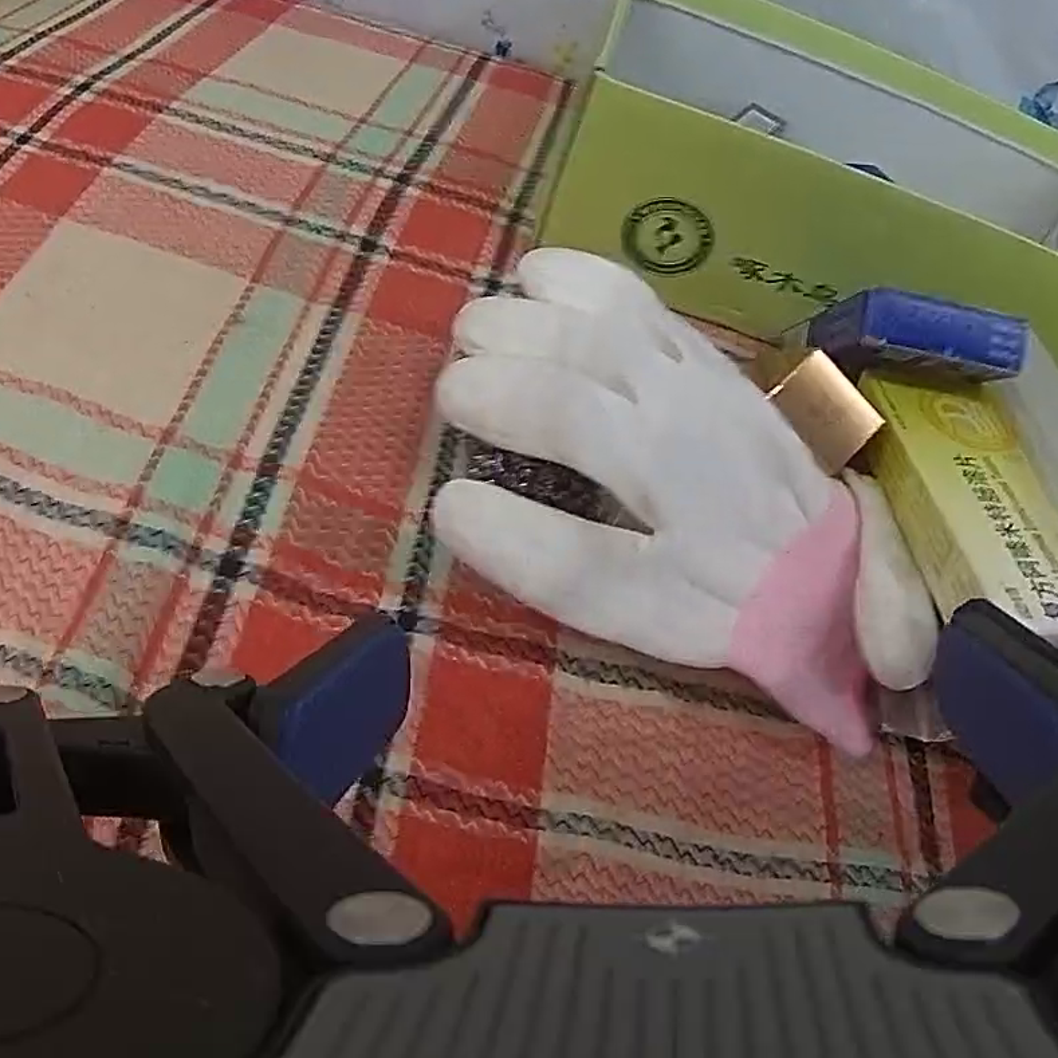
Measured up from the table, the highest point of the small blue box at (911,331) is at 8.7 centimeters.
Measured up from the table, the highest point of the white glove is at 6.4 centimeters.
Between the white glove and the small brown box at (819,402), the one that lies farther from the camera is the small brown box.
